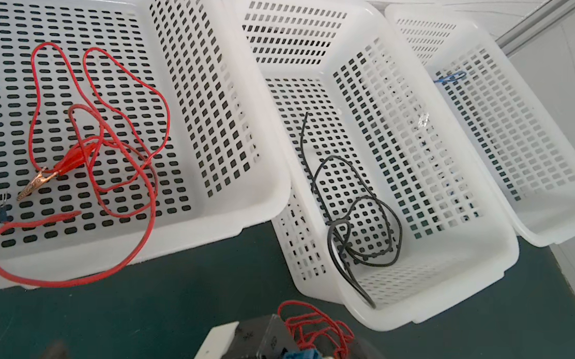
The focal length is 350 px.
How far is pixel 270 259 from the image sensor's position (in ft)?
1.24

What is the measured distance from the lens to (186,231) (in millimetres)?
225

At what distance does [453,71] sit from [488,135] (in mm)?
124

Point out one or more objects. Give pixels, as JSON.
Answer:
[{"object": "black cable", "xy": [359, 216]}, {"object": "blue cable", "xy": [448, 78]}]

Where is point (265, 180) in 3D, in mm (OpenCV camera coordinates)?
(-22, 0, 297)

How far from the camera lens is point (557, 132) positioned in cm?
64.3

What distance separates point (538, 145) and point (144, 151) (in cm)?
61.7

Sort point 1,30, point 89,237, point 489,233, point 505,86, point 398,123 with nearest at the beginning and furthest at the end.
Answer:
point 89,237 < point 1,30 < point 489,233 < point 398,123 < point 505,86

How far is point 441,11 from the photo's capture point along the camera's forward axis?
0.64 meters

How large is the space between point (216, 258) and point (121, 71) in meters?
0.22

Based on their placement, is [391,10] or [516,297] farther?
[516,297]

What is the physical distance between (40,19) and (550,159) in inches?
29.37

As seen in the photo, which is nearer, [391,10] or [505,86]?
[391,10]

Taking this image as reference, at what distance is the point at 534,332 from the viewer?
57.3 cm

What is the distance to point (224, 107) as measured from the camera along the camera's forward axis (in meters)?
0.33

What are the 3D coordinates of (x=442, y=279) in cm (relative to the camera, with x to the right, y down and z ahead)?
(13.3, 8.4, 36.3)

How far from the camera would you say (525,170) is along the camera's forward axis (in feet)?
2.19

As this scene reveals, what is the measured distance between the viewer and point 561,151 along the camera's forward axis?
642 millimetres
